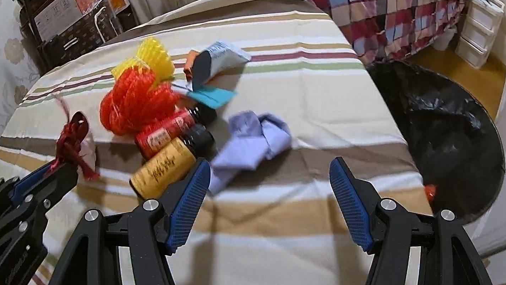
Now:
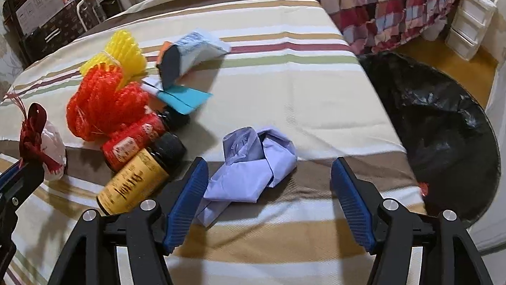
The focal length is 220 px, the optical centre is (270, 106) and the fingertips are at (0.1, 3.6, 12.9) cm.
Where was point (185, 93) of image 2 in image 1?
[214, 92]
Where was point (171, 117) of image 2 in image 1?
[200, 113]
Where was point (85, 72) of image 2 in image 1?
[119, 72]
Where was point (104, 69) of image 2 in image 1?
[137, 71]
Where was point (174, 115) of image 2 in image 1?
[204, 111]
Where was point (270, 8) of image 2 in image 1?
[284, 21]
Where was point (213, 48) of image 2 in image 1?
[236, 56]
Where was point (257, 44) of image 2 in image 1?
[274, 53]
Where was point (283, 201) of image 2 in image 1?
[297, 181]
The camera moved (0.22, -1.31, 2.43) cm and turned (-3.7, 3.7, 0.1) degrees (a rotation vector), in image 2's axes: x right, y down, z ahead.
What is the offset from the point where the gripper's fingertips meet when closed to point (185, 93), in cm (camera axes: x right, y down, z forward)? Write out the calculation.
Match in image 1: (214, 92)
Lens distortion: small
With the camera's turn undone = (214, 92) rotated by (3.7, -3.7, -0.1) degrees = (198, 77)
Shift in y = 77 − 93 = -16 px
Pixels from centre = 77 − 106 = -29 px
Depth = (focal length × move down − pixels from centre × move ahead) / shift = (220 × (-1.31) − (-29) × 2.43) / (-16) = (-288.2 − (-70.47)) / (-16) = -217.73 / (-16) = 13.6 cm
Right of the camera ≈ -5.6 cm
Down from the camera ≈ -0.8 cm
Offset = (right, down, depth) − fingertips = (-5.6, -0.8, 13.6) − (0.1, 3.6, 12.9) = (-5.7, -4.4, 0.7) cm
Between the fingers? no
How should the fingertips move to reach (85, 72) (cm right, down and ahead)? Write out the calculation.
Match in image 1: (119, 72)
Lens distortion: too large to triangulate
Depth by eye ≈ 14.8 cm
Right of the camera ≈ -17.2 cm
Down from the camera ≈ -3.2 cm
Offset = (right, down, depth) − fingertips = (-17.2, -3.2, 14.8) − (0.1, 3.6, 12.9) = (-17.3, -6.8, 1.9) cm
Between the fingers? no
